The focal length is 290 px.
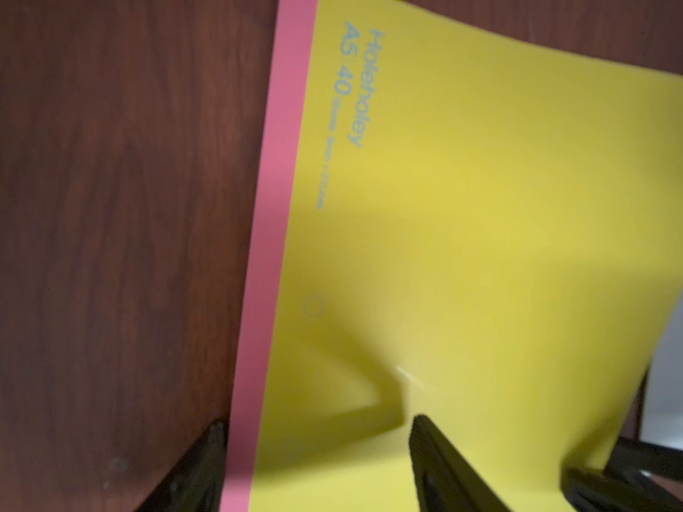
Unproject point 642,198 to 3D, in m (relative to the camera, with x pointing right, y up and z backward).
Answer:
(0.102, 0.019, -0.105)

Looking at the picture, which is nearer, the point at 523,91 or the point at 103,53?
the point at 103,53

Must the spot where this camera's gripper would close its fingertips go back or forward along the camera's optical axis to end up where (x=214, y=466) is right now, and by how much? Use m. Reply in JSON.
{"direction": "back", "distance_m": 0.018}

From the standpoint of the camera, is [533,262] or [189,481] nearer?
[189,481]

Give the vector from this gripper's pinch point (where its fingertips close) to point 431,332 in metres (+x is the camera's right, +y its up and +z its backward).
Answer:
(0.036, 0.027, -0.005)

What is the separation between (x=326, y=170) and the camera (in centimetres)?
8.2

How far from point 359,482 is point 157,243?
105 mm

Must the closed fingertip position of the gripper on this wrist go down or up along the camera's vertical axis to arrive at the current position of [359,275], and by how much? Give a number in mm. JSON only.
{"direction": "up", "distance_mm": 46}

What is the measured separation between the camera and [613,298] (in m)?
0.110

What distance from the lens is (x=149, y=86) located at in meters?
0.072

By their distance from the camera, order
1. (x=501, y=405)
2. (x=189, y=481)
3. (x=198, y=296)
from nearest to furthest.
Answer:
(x=189, y=481)
(x=198, y=296)
(x=501, y=405)

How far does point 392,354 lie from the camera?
9.9cm

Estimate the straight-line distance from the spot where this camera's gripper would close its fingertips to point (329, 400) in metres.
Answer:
0.006

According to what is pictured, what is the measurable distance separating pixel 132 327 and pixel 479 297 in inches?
4.32

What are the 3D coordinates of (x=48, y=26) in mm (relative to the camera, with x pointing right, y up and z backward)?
(-71, 52, -66)

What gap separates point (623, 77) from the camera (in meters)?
0.099

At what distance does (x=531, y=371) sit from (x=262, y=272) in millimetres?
104

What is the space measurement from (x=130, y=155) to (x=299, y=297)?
59mm

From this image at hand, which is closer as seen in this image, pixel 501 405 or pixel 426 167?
pixel 426 167

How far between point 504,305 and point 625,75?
79mm

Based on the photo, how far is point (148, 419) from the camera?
0.087 metres

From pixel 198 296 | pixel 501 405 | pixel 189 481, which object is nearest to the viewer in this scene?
pixel 189 481

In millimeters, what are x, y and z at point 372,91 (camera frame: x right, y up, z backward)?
(8, 42, -80)

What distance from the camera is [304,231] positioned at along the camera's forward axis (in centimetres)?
8.5

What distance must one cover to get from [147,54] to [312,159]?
0.049 metres

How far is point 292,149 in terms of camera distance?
0.261 feet

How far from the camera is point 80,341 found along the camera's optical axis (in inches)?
3.08
